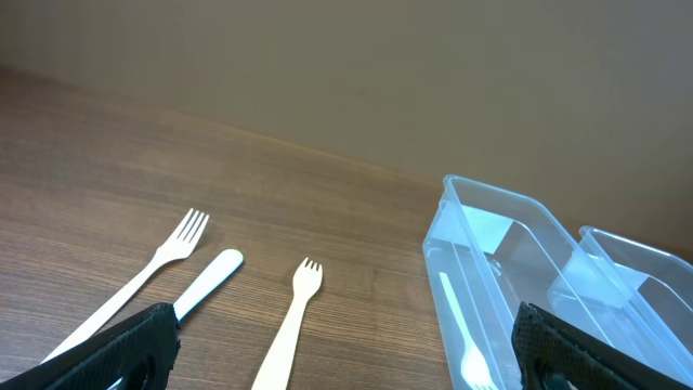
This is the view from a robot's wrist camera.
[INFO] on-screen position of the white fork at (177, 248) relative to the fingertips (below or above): above
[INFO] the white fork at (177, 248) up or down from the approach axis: down
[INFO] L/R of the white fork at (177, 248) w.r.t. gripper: left
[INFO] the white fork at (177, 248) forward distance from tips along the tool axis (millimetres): 203
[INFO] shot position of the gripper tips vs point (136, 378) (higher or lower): higher
